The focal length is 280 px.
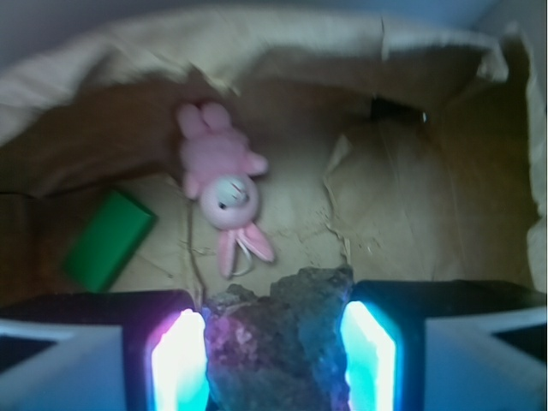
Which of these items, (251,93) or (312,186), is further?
(312,186)

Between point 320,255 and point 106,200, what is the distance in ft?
0.490

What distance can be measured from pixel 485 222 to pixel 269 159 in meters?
0.139

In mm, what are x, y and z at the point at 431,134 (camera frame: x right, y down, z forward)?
(110, -48, 176)

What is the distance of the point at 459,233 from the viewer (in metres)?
0.178

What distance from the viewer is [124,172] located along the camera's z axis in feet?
0.641

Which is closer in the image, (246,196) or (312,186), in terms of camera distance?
(246,196)

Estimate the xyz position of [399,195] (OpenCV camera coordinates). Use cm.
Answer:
(9.8, -1.0, 19.6)

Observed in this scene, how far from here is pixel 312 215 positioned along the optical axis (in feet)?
0.657

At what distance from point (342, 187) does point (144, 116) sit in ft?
0.435

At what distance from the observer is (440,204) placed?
184mm

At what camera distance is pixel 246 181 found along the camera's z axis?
173mm

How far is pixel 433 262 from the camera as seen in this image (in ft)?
0.635

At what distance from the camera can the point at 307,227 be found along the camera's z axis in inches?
7.87

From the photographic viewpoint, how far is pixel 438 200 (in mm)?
184

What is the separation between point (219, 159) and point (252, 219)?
0.147 ft

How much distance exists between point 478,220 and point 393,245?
5.5 cm

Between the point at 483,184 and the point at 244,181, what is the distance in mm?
135

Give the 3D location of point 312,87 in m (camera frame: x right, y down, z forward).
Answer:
(0.033, -0.076, 0.174)

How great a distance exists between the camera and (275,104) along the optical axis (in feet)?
0.593

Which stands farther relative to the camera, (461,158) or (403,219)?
(403,219)
